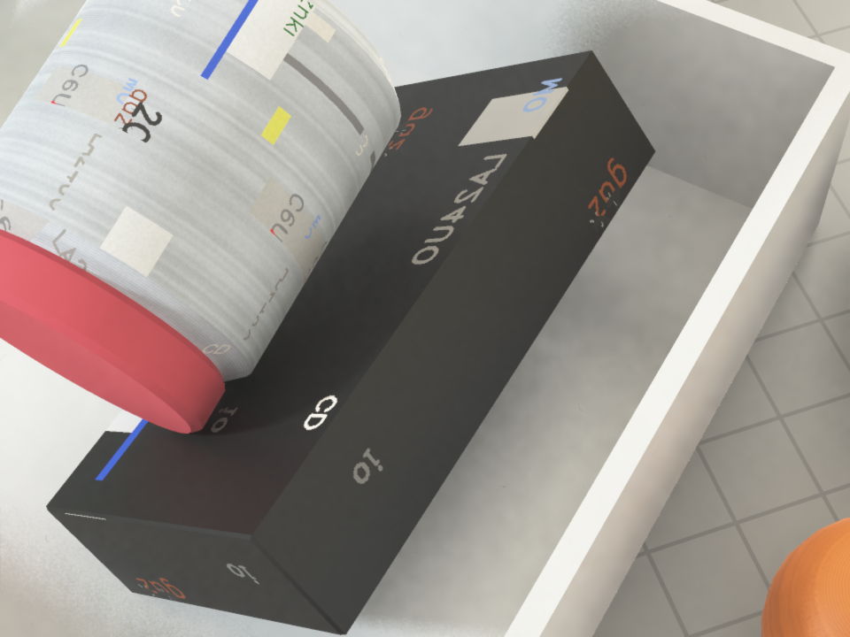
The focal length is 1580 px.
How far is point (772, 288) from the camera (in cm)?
46.6
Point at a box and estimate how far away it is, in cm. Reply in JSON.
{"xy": [373, 356], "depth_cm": 37.7}
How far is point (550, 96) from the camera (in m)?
0.42
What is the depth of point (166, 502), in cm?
38.2
